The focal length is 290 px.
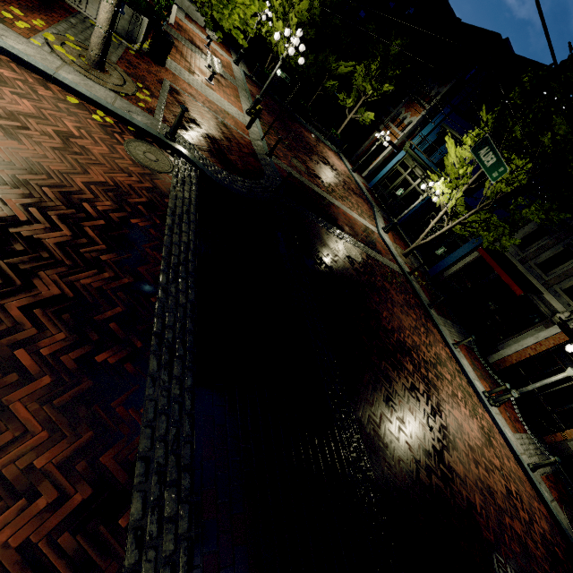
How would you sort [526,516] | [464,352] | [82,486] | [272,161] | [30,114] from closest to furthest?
1. [82,486]
2. [30,114]
3. [526,516]
4. [272,161]
5. [464,352]

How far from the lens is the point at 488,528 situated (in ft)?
19.4

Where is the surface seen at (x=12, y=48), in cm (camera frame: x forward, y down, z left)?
(523, -434, 501)

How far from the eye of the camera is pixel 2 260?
318cm

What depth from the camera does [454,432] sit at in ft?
24.6

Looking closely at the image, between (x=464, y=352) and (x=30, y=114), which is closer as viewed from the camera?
(x=30, y=114)

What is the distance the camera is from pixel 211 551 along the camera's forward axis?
279 cm

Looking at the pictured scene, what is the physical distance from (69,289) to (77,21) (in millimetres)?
8816

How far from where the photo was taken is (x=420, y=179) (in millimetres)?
20344

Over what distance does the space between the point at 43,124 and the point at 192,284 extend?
12.0 feet

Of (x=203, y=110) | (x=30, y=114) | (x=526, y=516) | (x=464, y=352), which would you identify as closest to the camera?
(x=30, y=114)

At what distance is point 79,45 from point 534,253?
1907 centimetres

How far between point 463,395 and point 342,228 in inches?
294

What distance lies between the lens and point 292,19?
18.0m

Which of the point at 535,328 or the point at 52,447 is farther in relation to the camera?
the point at 535,328

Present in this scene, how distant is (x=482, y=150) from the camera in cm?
743

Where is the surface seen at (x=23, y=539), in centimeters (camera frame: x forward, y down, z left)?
(214, 189, 196)

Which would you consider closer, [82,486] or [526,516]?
[82,486]

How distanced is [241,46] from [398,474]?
30566 millimetres

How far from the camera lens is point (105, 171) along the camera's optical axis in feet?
16.6

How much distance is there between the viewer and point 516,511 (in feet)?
23.2

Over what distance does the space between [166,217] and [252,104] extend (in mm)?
10010

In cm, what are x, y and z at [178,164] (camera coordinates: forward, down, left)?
(680, -290, 256)
